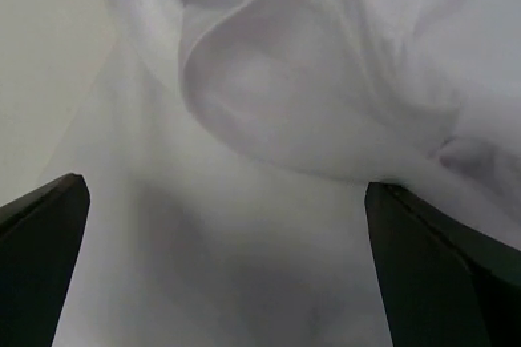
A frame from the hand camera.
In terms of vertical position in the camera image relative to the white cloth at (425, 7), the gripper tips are further down.
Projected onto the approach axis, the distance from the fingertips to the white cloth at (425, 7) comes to 6.2 centimeters.
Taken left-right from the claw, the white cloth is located 6.6 centimeters to the right.
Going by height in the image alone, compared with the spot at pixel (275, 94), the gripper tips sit lower.
